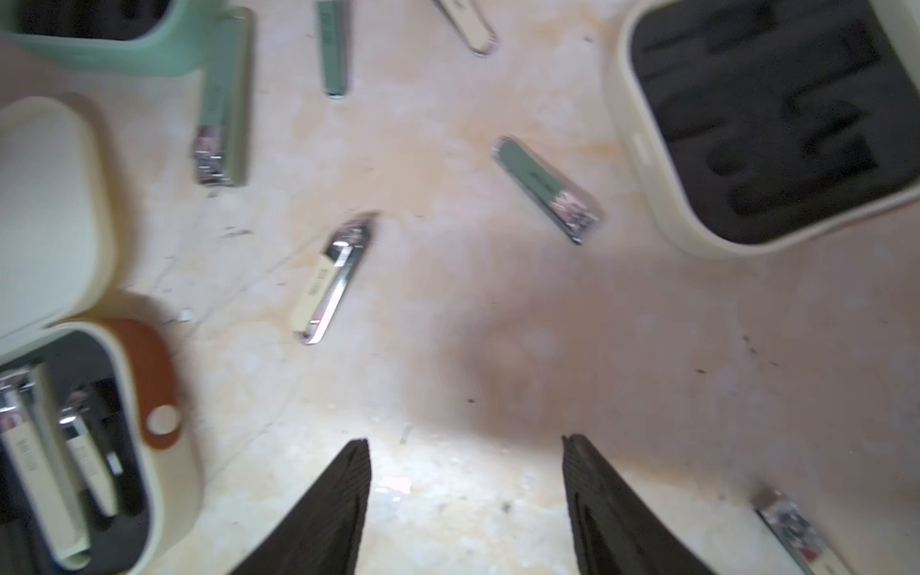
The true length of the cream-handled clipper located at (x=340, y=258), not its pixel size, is 0.063 meters.
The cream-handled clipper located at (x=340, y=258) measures 0.017 meters across.
